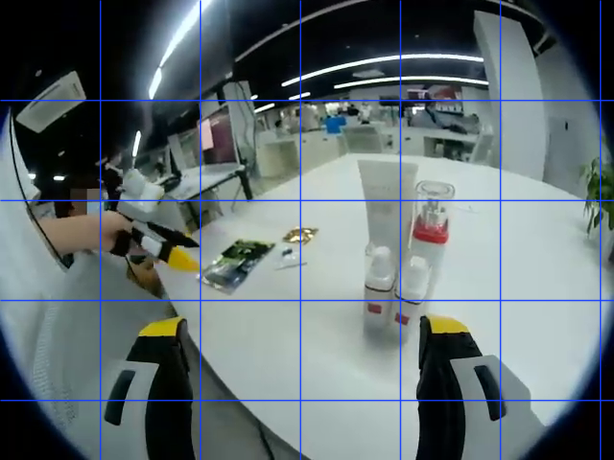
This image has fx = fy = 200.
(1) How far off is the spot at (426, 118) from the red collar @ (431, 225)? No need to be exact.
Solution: approx. 181 inches
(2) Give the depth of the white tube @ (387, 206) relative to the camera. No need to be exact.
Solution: approx. 8 inches
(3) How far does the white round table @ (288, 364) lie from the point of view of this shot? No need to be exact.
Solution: approx. 8 inches
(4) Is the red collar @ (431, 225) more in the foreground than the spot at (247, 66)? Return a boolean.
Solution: true
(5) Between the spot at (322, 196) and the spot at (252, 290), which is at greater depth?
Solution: the spot at (322, 196)
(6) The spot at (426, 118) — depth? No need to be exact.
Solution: approx. 127 inches
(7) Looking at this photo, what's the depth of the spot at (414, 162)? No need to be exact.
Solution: approx. 33 inches
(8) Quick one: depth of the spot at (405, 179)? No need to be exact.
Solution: approx. 7 inches
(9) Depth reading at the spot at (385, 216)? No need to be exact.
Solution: approx. 8 inches
